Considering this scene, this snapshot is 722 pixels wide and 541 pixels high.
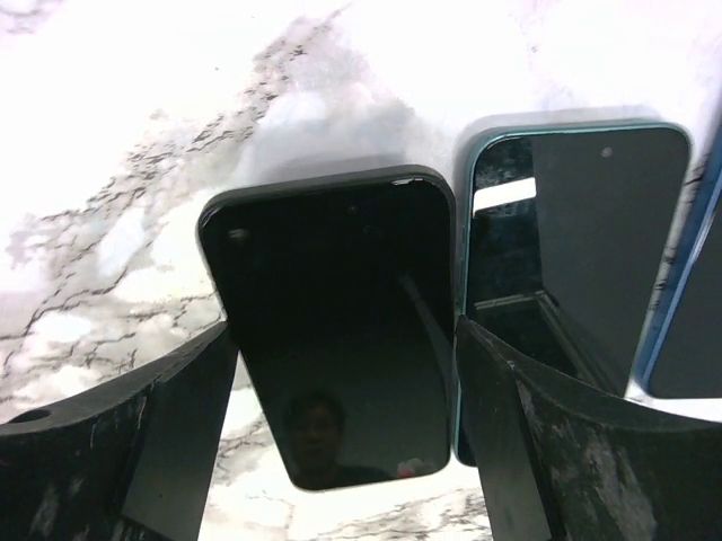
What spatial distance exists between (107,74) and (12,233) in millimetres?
66

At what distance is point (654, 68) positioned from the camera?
137 mm

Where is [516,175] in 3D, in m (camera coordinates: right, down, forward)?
(0.048, -0.031, 0.140)

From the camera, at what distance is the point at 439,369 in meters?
0.16

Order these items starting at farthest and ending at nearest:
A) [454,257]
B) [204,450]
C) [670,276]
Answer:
[670,276] → [454,257] → [204,450]

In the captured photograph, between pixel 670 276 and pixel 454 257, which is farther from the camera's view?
pixel 670 276

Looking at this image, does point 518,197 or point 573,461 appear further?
point 518,197

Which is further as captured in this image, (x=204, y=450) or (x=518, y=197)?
(x=518, y=197)

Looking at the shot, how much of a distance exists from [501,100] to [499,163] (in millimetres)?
20

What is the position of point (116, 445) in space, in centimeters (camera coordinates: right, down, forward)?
(-4.5, 3.1, 7.9)

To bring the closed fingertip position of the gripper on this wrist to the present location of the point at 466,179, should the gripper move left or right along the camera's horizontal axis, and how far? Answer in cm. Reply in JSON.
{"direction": "right", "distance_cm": 3.9}

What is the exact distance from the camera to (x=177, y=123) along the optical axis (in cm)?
13.7

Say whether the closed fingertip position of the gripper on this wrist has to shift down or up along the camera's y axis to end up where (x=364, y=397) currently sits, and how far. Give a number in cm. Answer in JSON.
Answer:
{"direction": "down", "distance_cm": 2.7}

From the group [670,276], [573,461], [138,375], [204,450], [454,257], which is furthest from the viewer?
[670,276]

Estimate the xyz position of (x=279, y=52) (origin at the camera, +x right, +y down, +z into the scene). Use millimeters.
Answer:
(-25, -65, 130)

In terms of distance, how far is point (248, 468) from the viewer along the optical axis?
0.663 feet

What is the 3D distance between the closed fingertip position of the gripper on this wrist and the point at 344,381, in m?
0.02

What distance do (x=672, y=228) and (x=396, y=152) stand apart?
10.5 centimetres

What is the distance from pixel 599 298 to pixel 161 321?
6.42 inches

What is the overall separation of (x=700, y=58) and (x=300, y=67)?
124 mm

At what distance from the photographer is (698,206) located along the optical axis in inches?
6.02

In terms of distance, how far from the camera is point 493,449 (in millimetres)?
106

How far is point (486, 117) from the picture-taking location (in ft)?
0.46

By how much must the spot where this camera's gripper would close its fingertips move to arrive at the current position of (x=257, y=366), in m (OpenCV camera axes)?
(-0.031, 0.013, 0.007)

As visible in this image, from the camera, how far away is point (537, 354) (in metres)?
0.17

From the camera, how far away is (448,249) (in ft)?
0.46
